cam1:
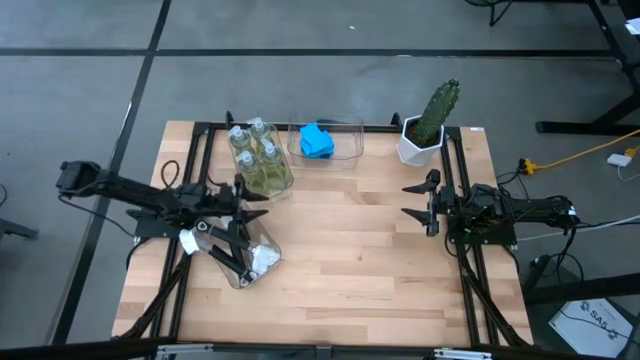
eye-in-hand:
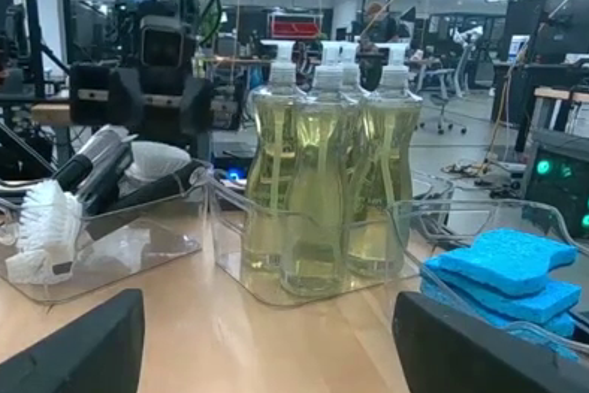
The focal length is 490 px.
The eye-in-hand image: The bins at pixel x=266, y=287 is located 15.9 inches from the end effector's fingertips.
